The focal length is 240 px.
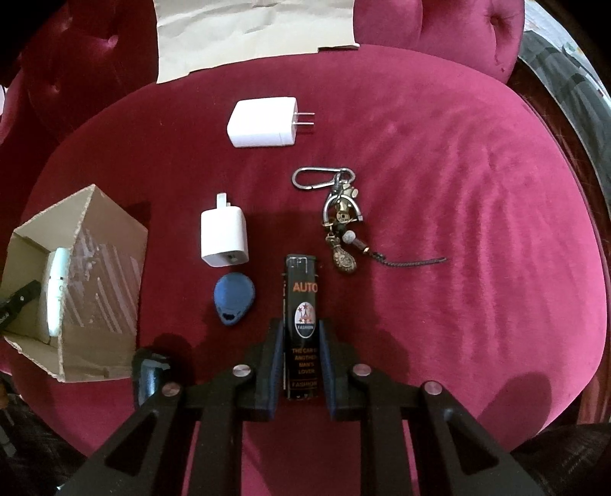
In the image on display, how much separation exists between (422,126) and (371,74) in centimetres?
10.0

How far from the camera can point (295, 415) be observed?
4.83 inches

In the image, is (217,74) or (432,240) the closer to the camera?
(432,240)

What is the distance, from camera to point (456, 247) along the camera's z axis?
0.145 m

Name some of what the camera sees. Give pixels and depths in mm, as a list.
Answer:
- black lighter (301, 301): 115 mm
- larger white plug adapter (263, 122): 151 mm
- blue key fob (233, 300): 139 mm
- brass keychain (342, 217): 150 mm
- box (103, 266): 107 mm
- small white charger (225, 236): 130 mm

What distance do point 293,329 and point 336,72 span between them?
10.75 inches

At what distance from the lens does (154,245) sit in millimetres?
156

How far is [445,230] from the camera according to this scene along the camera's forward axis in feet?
0.488

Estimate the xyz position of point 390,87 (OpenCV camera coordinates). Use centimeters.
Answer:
(9.7, -19.7, 19.2)

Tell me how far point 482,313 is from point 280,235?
0.517 feet

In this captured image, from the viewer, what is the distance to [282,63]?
0.708 ft

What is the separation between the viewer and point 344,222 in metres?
0.148

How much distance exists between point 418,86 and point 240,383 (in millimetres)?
323

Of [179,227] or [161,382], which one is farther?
[179,227]

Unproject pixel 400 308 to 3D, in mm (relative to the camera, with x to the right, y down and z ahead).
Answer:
(61, 28, 137)

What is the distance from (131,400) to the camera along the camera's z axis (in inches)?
4.82

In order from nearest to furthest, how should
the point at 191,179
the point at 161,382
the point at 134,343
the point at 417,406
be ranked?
the point at 417,406 → the point at 161,382 → the point at 134,343 → the point at 191,179

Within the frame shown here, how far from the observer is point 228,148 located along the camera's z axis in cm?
17.6
